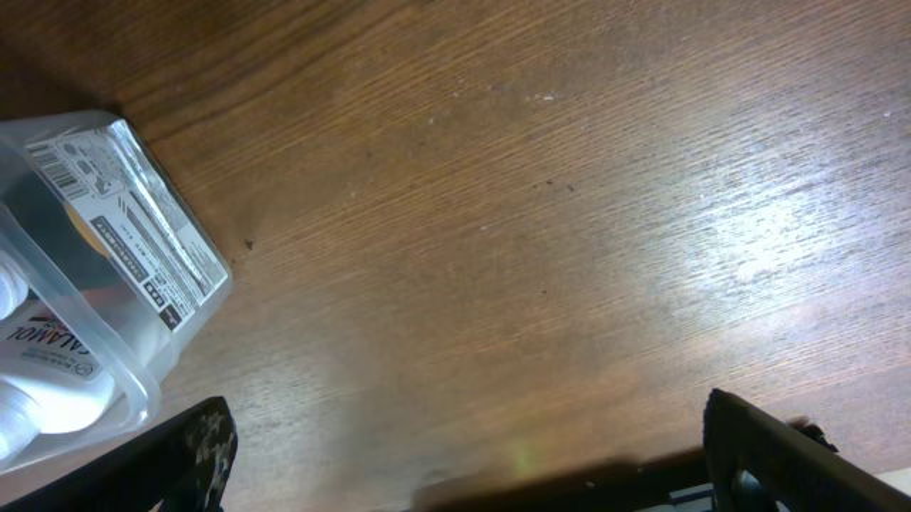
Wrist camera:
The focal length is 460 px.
(1) Give the straight-line distance between the container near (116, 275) and the tool tip.
Solution: ~16.8 cm.
